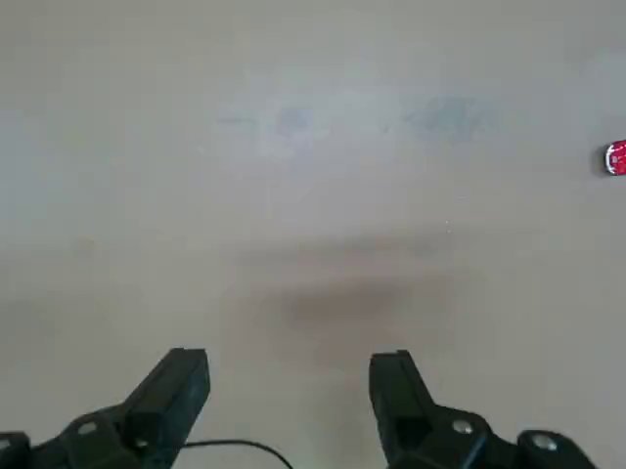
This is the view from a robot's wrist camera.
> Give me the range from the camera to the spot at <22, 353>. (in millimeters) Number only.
586
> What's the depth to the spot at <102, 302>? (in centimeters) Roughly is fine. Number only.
57
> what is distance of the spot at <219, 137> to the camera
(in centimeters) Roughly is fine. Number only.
53
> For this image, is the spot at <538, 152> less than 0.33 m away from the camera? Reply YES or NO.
NO
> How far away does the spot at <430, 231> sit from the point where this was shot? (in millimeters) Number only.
544
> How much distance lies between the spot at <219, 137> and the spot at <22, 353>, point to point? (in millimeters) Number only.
460
